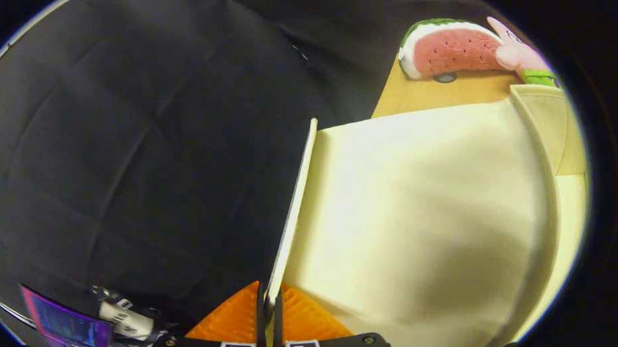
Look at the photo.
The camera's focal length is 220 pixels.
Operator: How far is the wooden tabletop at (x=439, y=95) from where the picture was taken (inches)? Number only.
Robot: 14.2
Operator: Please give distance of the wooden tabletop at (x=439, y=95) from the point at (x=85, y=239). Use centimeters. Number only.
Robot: 92.7
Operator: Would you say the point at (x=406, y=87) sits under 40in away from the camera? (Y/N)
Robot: Y.
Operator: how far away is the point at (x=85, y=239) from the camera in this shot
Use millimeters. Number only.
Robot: 322
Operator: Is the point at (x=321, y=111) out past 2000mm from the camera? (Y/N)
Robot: N.
